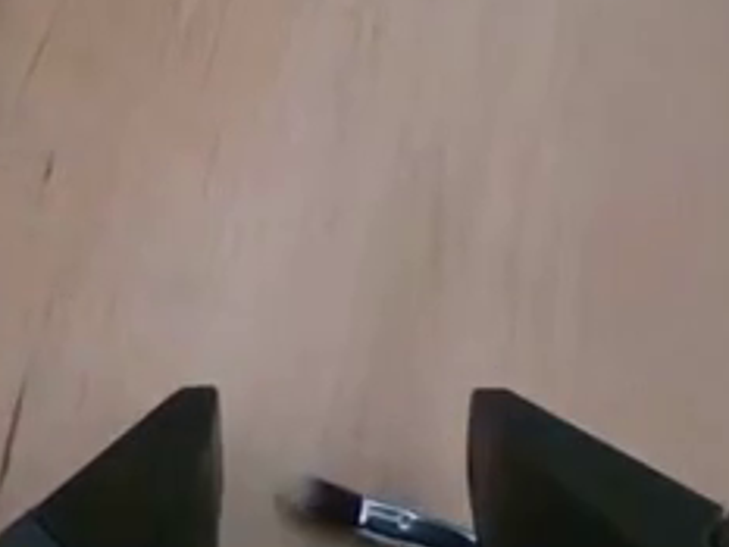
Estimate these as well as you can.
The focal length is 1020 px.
What is the Euclidean distance between point (605, 267) and point (229, 348)?
Options: 6.6 in | 2.2 in | 4.6 in | 3.2 in
2.2 in
What's the spatial distance between point (674, 182) and point (674, 226)?
0.3 in
Point (39, 282) — depth?
Options: 4.4 in | 9.4 in
4.4 in
What's the camera depth reading for point (120, 279)?
Options: 2.1 in | 4.6 in | 6.8 in | 3.1 in
4.6 in
